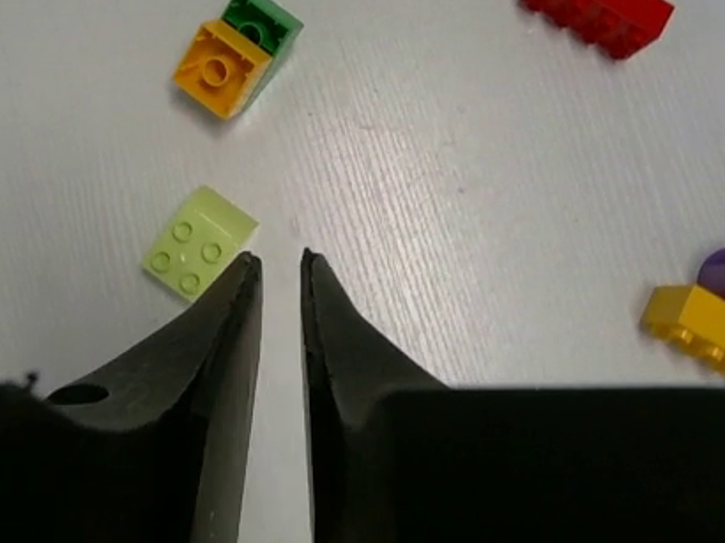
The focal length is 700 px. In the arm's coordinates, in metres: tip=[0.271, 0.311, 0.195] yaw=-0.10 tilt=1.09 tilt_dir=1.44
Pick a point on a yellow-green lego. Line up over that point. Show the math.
Yellow-green lego: at (209, 230)
Where the gripper would land: (270, 303)
Gap right in the picture ≈ -0.028 m
Gap up in the picture ≈ 0.030 m
Picture right, in the arm's axes = (cos(yaw), sin(yaw)) = (cos(-0.10), sin(-0.10)) = (0.995, -0.100)
Picture up, in the arm's axes = (-sin(yaw), cos(yaw)) = (0.100, 0.995)
Move = gap right * picture right + gap up * picture up = -0.028 * (0.995, -0.100) + 0.030 * (0.100, 0.995) = (-0.025, 0.033) m
Target = tip + move = (0.271, 0.311) + (-0.025, 0.033) = (0.246, 0.344) m
Length of the move = sqrt((-0.025)^2 + 0.033^2) = 0.041 m
Lined up already (within 0.02 m)? 0.041 >= 0.02, so no
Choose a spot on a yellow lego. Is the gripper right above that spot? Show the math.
Yellow lego: at (708, 328)
Where the gripper would land: (270, 303)
Gap right in the picture ≈ 0.193 m
Gap up in the picture ≈ -0.010 m
Picture right, in the arm's axes = (cos(yaw), sin(yaw)) = (cos(-0.10), sin(-0.10)) = (0.995, -0.100)
Picture up, in the arm's axes = (-sin(yaw), cos(yaw)) = (0.100, 0.995)
Move = gap right * picture right + gap up * picture up = 0.193 * (0.995, -0.100) + (-0.010) * (0.100, 0.995) = (0.191, -0.029) m
Target = tip + move = (0.271, 0.311) + (0.191, -0.029) = (0.462, 0.282) m
Length of the move = sqrt(0.191^2 + (-0.029)^2) = 0.193 m
Lined up (within 0.02 m)? 0.193 >= 0.02, so no
